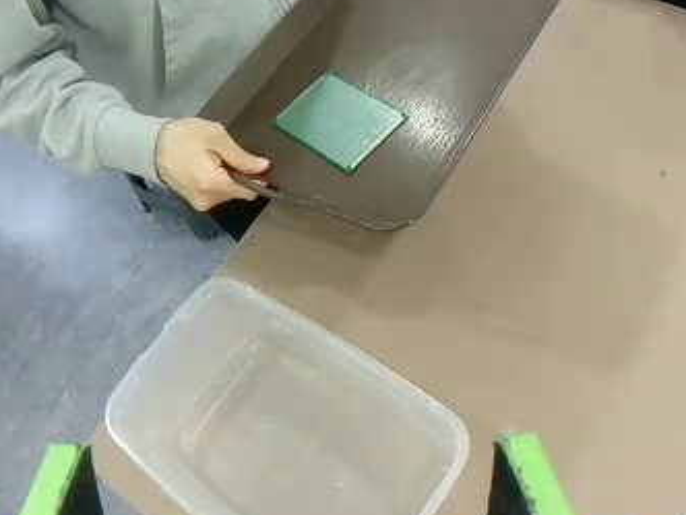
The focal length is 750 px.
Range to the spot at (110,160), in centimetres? about 73.8 cm
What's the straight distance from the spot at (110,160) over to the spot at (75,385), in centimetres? about 133.5 cm
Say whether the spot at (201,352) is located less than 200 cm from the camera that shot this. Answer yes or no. yes
